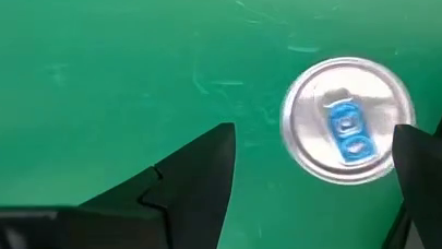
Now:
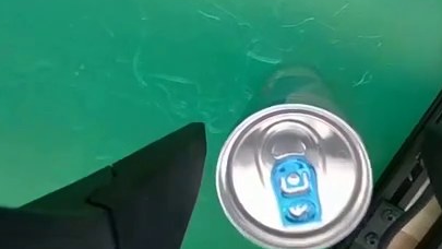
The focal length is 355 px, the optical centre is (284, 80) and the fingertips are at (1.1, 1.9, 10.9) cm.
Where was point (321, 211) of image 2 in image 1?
[374, 146]
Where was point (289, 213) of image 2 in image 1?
[348, 151]
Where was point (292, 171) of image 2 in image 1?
[344, 114]
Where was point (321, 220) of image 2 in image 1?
[376, 152]
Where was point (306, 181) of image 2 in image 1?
[356, 122]
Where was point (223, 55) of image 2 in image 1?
[267, 53]
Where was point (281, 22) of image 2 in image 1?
[312, 14]
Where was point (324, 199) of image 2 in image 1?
[375, 135]
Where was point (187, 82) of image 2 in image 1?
[241, 83]
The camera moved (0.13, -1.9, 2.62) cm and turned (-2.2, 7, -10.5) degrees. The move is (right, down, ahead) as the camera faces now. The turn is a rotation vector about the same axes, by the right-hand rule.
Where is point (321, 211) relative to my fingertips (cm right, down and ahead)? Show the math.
Match in image 1: (374, 146)
Lens distortion: small
With the camera's turn undone = (374, 146) rotated by (2.2, -7, 10.5) degrees = (317, 142)
Parallax in y = 142 - 211 = -69 px
Pixels from centre = 142 - 80 = 62 px
Depth = (focal length * move down - pixels from centre * move ahead) / parallax = (355 * (-1.9) - 62 * 2.62) / (-69) = (-674.5 - 162.44) / (-69) = -836.94 / (-69) = 12.1 cm
Right of the camera = (x - centre x) * depth / focal length = (321 - 284) * 12.1 / 355 = 1.3 cm
Down from the camera = (y - centre y) * depth / focal length = (211 - 80) * 12.1 / 355 = 4.5 cm
Offset = (right, down, depth) - fingertips = (1.3, 4.5, 12.1) - (1.1, 1.9, 10.9) = (0.2, 2.6, 1.2) cm
If I closed now, would that point be between the fingertips? no
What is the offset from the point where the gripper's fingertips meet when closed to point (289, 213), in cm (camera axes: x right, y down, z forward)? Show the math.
Match in image 1: (348, 151)
Lens distortion: small
With the camera's turn undone = (348, 151) rotated by (2.2, -7, 10.5) degrees = (291, 143)
Parallax in y = 143 - 213 = -70 px
Pixels from centre = 143 - 80 = 63 px
Depth = (focal length * move down - pixels from centre * move ahead) / parallax = (355 * (-1.9) - 63 * 2.62) / (-70) = (-674.5 - 165.06) / (-70) = -839.56 / (-70) = 12.0 cm
Right of the camera = (x - centre x) * depth / focal length = (289 - 284) * 12.0 / 355 = 0.2 cm
Down from the camera = (y - centre y) * depth / focal length = (213 - 80) * 12.0 / 355 = 4.5 cm
Offset = (right, down, depth) - fingertips = (0.2, 4.5, 12.0) - (1.1, 1.9, 10.9) = (-0.9, 2.6, 1.1) cm
If I closed now, would that point be between the fingertips? no
